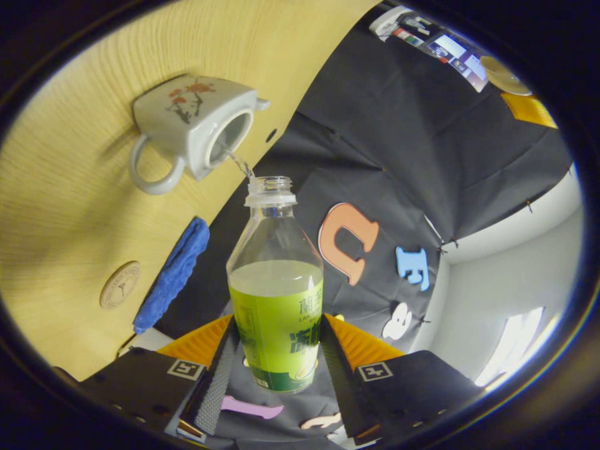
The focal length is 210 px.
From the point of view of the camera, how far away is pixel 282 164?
73.6cm

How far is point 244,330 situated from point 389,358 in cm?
8.7

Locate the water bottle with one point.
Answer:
(275, 294)

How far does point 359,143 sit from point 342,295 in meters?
0.759

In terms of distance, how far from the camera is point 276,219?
115 mm

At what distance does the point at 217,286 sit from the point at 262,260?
1.703ft

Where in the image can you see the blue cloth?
[171,274]

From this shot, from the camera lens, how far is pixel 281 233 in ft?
0.371

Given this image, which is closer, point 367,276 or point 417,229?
point 367,276

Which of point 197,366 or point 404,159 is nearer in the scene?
point 197,366

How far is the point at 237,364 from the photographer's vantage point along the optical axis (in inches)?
18.86

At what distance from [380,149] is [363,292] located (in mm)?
732

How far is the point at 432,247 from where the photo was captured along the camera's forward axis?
118.4 centimetres

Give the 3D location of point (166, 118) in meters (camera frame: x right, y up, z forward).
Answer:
(-0.067, 0.064, 0.072)

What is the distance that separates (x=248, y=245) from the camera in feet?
0.366

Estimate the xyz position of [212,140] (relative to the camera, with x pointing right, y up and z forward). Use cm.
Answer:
(-4.6, 5.2, 9.1)

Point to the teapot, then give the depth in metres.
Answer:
[194,124], 0.073 metres

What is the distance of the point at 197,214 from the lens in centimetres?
39.2

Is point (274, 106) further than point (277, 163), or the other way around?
point (277, 163)

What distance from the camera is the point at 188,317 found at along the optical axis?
473 mm
